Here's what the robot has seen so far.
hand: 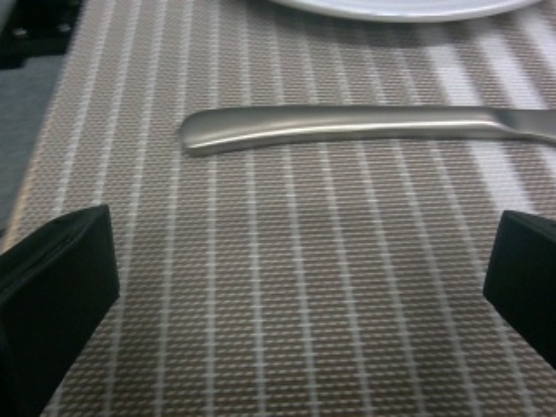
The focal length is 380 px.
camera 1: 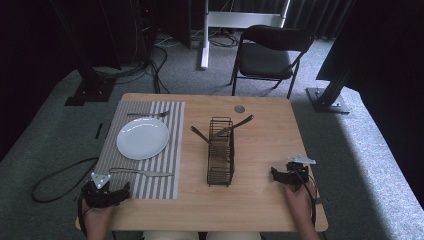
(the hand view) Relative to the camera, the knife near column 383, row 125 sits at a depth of 140 mm.
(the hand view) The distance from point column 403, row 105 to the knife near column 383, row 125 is 15 mm.
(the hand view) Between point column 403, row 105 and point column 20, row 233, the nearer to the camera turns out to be point column 20, row 233.
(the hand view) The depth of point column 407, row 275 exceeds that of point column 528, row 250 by 36 mm.
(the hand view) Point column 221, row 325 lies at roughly 105 mm from the camera.
